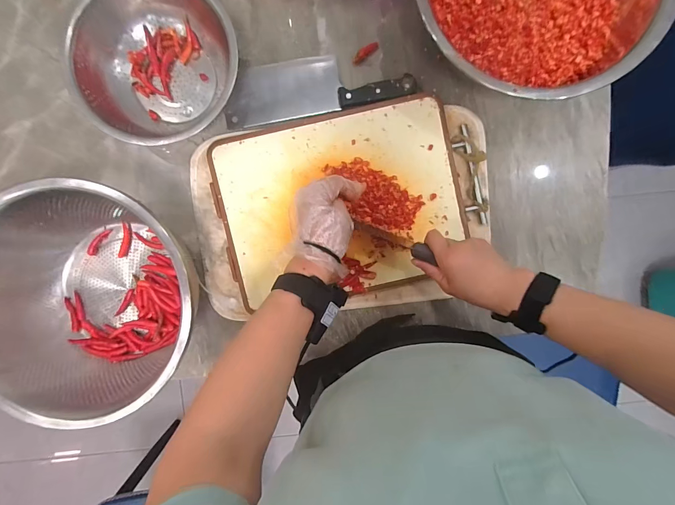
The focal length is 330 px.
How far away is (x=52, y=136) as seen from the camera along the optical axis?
1.596 feet

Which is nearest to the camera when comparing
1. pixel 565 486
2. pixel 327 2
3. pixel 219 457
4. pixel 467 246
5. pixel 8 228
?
pixel 565 486

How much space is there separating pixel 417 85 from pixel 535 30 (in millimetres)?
152

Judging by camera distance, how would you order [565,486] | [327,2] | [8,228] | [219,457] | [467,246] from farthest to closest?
[327,2] → [8,228] → [467,246] → [219,457] → [565,486]

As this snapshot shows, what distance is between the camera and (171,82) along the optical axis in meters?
0.48

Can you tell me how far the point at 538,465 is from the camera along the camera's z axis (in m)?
0.15

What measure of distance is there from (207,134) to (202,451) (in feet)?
1.35

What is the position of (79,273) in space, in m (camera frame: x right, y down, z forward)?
(-0.391, 0.031, 0.498)

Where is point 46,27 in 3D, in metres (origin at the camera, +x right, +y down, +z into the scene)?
(-0.422, -0.326, 0.476)

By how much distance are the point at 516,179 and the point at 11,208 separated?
687 millimetres

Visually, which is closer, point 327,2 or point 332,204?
point 332,204

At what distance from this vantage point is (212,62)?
0.48 metres

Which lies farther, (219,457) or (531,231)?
(531,231)

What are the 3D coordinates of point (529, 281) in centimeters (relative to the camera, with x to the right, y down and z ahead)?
(20.4, 3.1, 34.9)

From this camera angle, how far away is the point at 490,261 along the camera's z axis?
14.21 inches

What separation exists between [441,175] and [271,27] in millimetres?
329

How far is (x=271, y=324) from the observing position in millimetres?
309

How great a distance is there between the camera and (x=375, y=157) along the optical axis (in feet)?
1.55

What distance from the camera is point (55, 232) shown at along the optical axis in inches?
18.71

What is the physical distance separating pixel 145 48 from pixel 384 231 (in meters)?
0.43

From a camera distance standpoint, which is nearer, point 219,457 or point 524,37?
point 219,457

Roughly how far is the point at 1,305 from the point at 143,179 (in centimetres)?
24.3

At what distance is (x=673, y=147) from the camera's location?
0.65 meters
